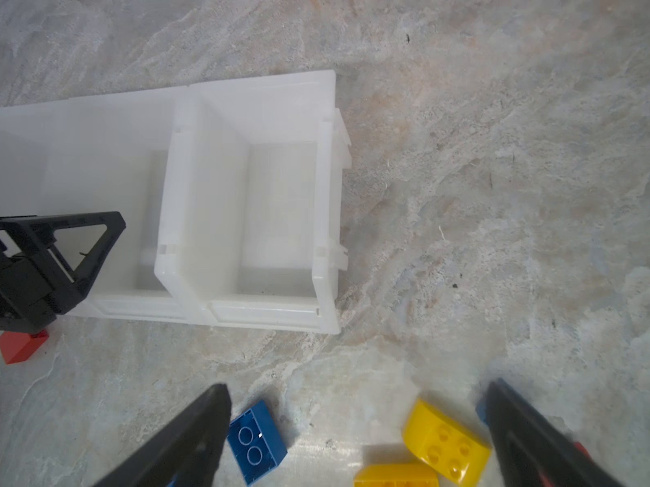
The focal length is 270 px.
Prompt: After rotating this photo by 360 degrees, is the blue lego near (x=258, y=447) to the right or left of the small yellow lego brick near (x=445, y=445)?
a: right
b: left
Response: b

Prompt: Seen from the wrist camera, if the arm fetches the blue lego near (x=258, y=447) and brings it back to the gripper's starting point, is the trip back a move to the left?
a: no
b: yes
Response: a

